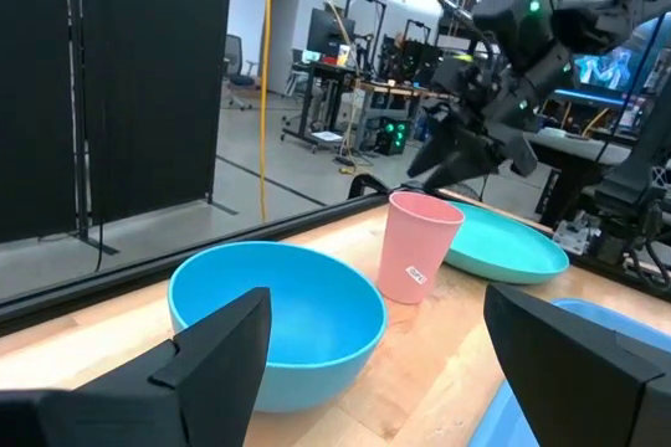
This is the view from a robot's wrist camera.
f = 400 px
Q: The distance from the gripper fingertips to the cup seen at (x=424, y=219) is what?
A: About 29.8 centimetres.
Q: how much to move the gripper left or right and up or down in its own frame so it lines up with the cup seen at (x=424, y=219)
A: 7.4 centimetres right and 7.2 centimetres down.
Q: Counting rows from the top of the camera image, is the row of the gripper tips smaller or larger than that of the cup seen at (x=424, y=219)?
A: Larger.
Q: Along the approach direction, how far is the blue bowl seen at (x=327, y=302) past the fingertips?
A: About 20.5 centimetres.
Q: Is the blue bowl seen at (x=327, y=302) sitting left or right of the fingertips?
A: Left.
